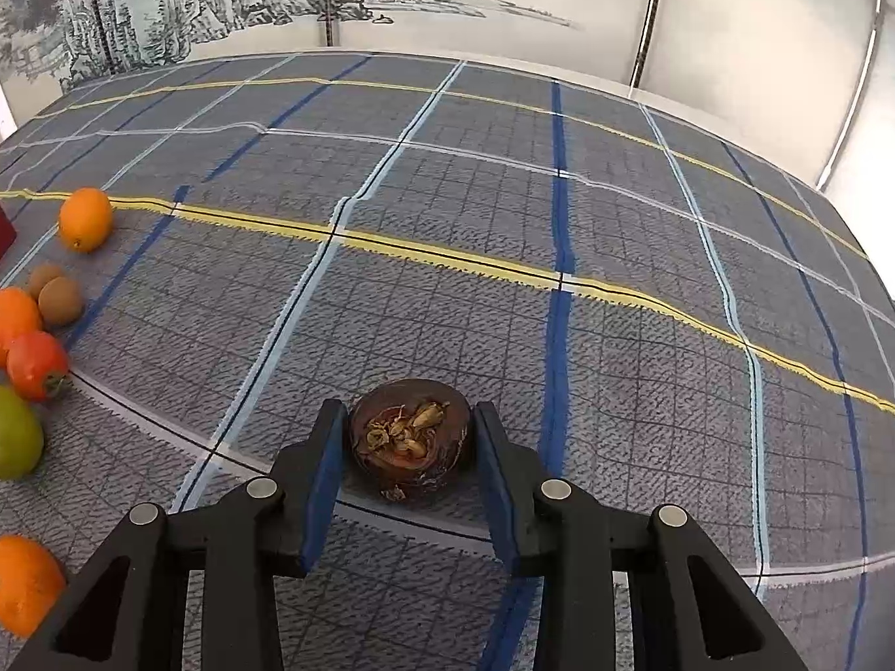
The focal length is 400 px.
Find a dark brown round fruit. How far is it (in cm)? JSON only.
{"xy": [410, 426], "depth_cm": 10.1}
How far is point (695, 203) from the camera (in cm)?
22.7
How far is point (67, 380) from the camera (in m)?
0.130
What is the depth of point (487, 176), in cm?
22.6
